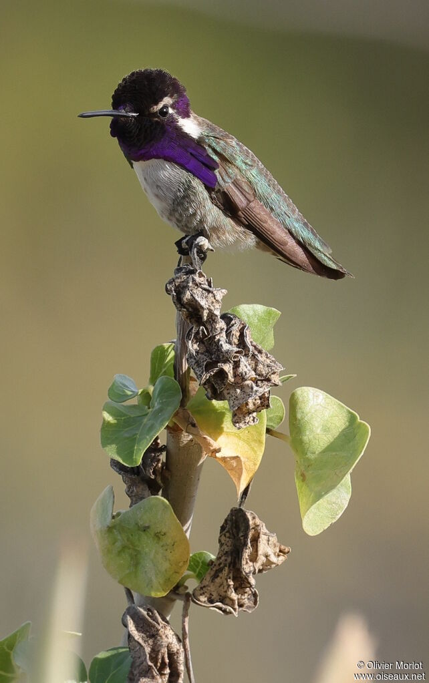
Q1. What gripper opening do I need for the plant stem located at [180, 459], in mm?
A1. Looks like 9 mm.

Q2. With the gripper opened to 62 mm, will the hummingbird located at [208, 175] fit between the fingers? (yes/no)
A2. yes

Q3. real length of the withered brown leaf located at [223, 348], in mm?
A3. Around 39 mm, longest side.

Q4. The hummingbird located at [208, 175] and the plant stem located at [180, 459]: which one is nearer to the camera?
A4. The plant stem is nearer.

Q5. Length of the hummingbird located at [208, 175] (longest side), in mm?
A5. 87 mm, roughly.

